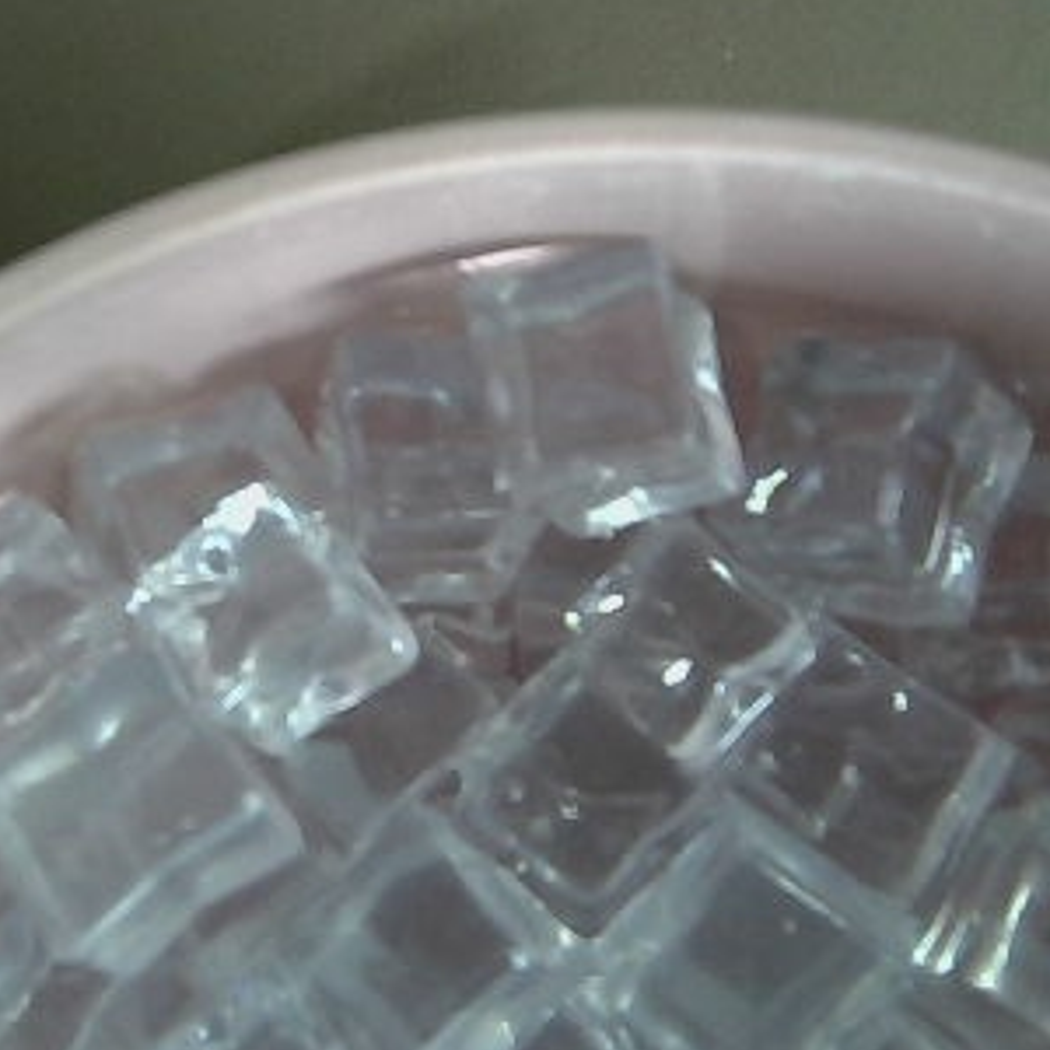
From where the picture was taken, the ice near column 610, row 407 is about 6.2 inches away.
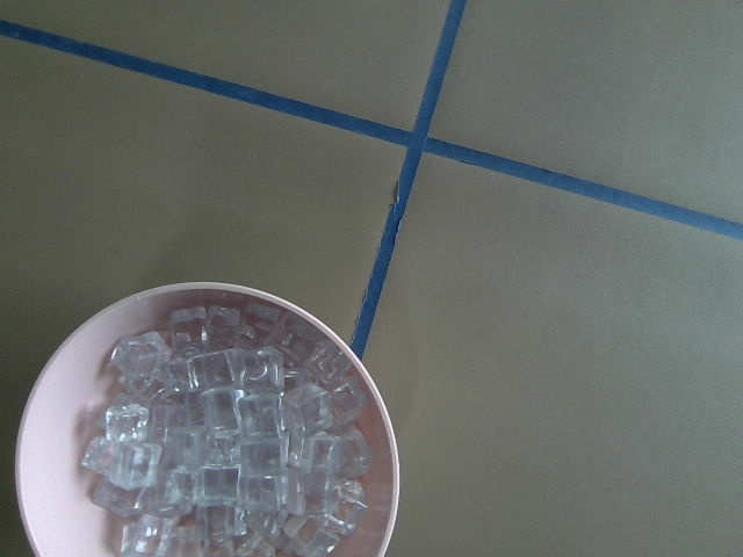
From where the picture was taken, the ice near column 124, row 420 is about 12.4 inches away.
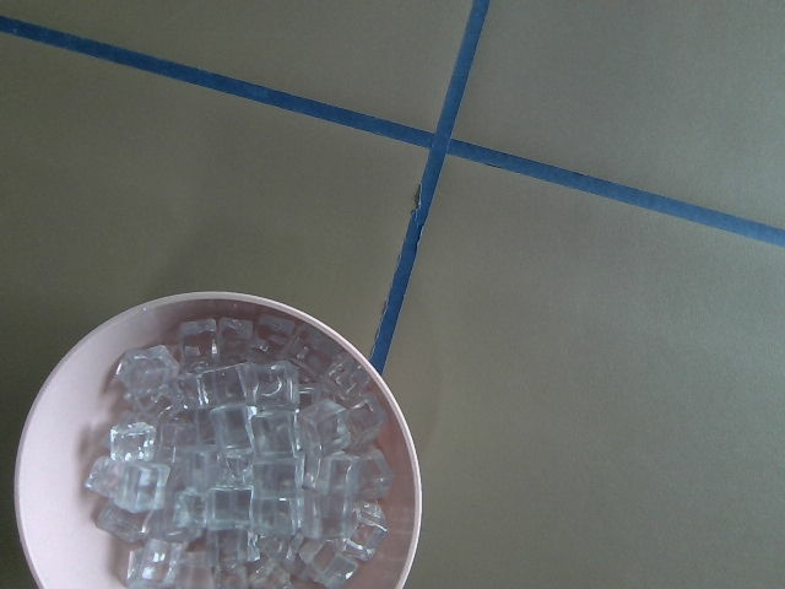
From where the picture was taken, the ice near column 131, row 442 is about 12.4 inches away.
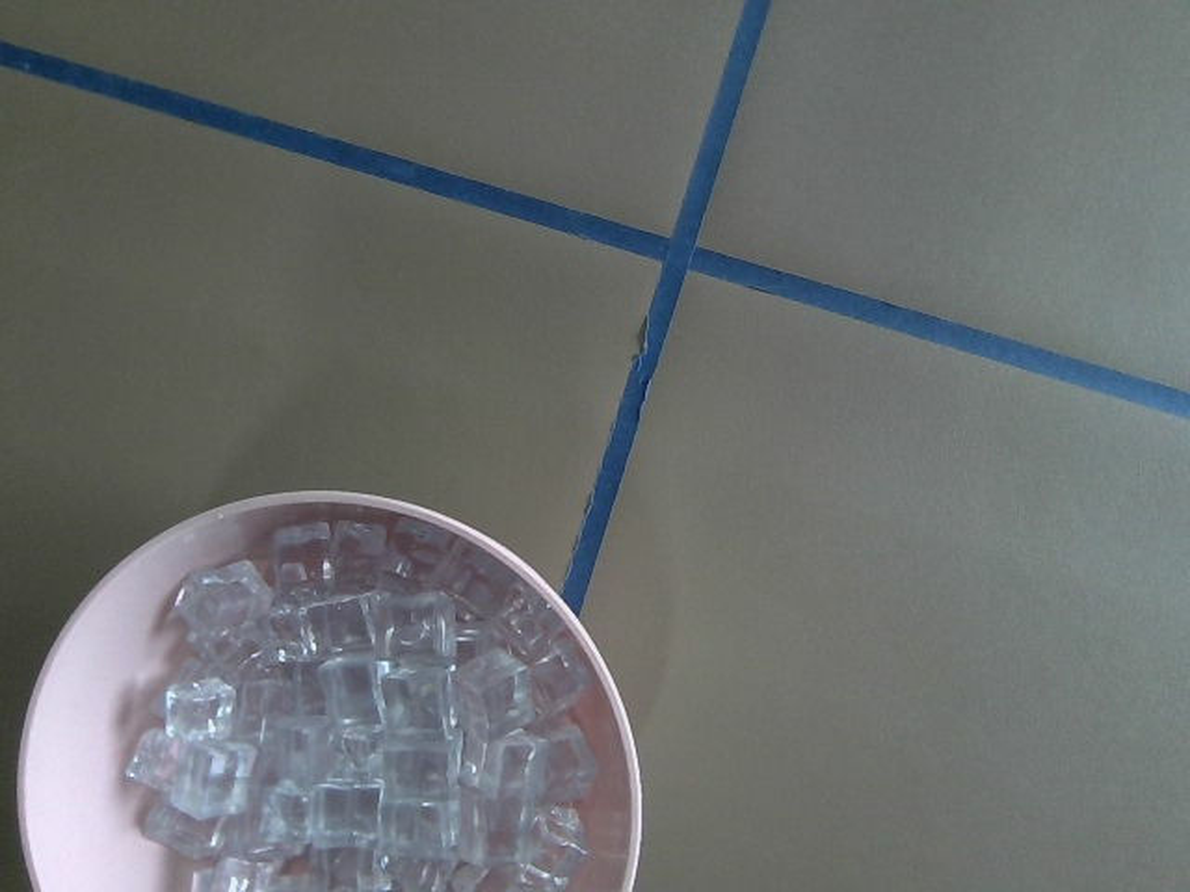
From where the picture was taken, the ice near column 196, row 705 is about 12.2 inches away.
